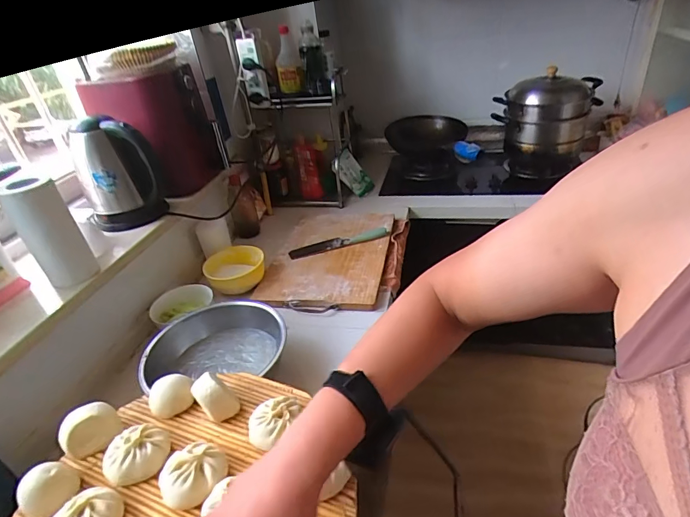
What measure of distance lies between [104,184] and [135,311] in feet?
0.94

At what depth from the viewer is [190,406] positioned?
59.8cm

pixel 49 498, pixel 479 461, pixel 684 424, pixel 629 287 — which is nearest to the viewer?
pixel 684 424

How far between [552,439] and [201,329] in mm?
1257

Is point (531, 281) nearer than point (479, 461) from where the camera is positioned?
Yes

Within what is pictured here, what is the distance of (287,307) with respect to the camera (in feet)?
3.19

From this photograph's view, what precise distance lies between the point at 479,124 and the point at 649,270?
1696 millimetres

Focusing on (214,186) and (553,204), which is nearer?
(553,204)

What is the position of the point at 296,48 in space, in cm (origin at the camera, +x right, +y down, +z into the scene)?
(-15.6, -68.6, 136.0)

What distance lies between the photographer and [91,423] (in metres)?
0.56

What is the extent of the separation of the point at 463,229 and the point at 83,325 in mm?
1113

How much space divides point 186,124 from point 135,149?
9.03 inches

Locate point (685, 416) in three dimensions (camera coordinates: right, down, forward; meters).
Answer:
(0.146, 0.068, 0.171)

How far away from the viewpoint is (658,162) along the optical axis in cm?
19.7

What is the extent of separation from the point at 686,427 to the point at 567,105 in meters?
1.33

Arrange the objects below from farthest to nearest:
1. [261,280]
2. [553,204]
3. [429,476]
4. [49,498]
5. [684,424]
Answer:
[429,476] > [261,280] > [49,498] > [553,204] > [684,424]

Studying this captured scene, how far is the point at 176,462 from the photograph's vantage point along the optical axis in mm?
497

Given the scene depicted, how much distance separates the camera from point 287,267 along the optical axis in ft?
3.58

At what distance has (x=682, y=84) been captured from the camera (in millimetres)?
1274

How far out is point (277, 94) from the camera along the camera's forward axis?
1.33 m

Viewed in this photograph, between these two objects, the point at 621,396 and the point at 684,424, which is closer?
the point at 684,424

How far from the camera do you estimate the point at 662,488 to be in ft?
0.59

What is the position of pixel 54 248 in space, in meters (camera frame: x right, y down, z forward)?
(-0.523, -0.017, 0.773)
